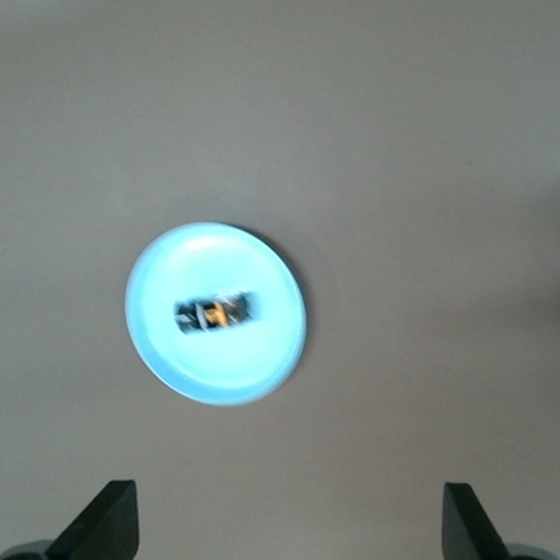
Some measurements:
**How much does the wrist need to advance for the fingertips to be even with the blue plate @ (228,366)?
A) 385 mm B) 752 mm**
A

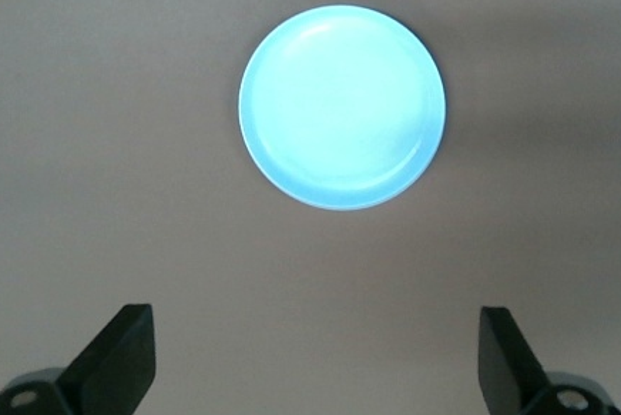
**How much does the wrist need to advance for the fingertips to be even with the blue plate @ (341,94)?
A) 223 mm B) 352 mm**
B

